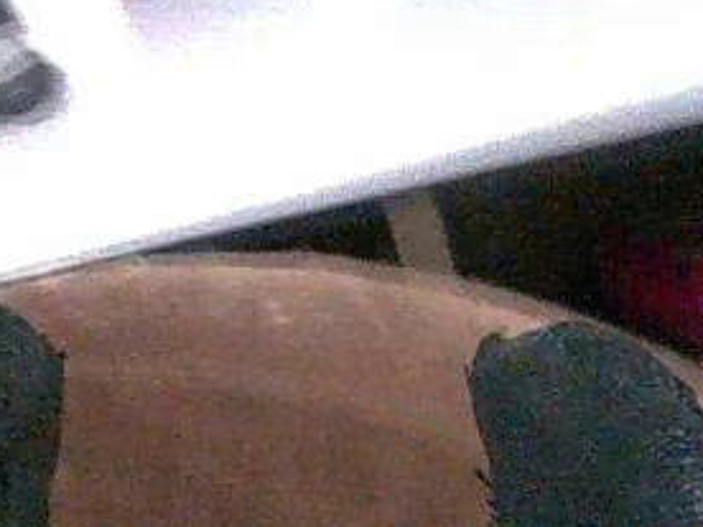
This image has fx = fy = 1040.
Is point (x=342, y=146) further back in the scene than point (x=543, y=365)? Write 1 for yes and 0 for no.
1
How far into the scene is point (x=85, y=263), counting from the camera?
23.0 inches
What's the distance from my viewpoint to point (x=250, y=314)?
18.9 inches
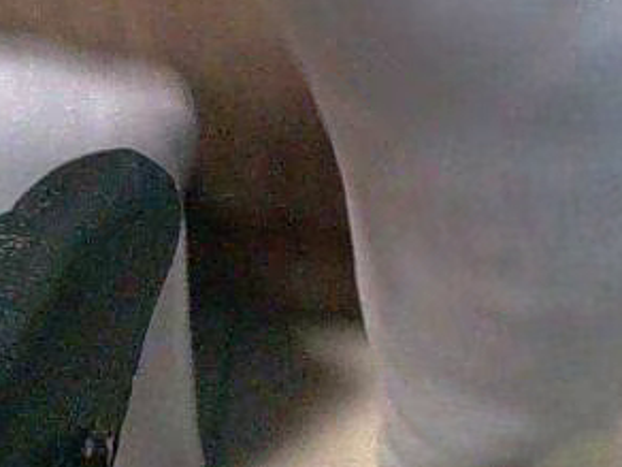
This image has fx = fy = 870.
Is point (x=41, y=218) further back in the scene than point (x=442, y=408)? Write 1 for yes and 0 for no.
0
How far into the scene is point (x=207, y=126), counting from the camera?
17.7 inches
What's the distance from my viewpoint to point (x=84, y=265)?
3.0 inches
